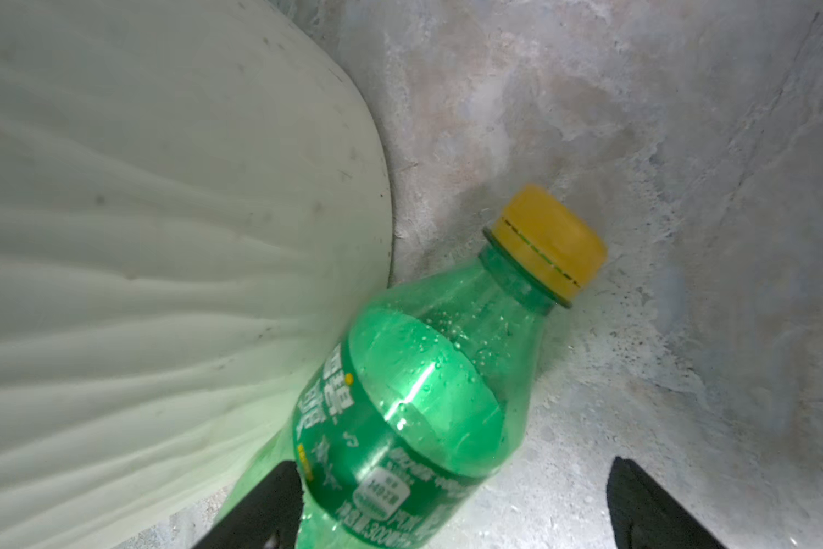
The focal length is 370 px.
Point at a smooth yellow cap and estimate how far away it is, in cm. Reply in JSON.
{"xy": [547, 247], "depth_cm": 9.5}
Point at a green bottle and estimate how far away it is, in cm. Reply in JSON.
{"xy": [412, 401], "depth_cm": 9.2}
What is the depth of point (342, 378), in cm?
9.8
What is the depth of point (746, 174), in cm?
11.1
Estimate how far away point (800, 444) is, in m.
0.102
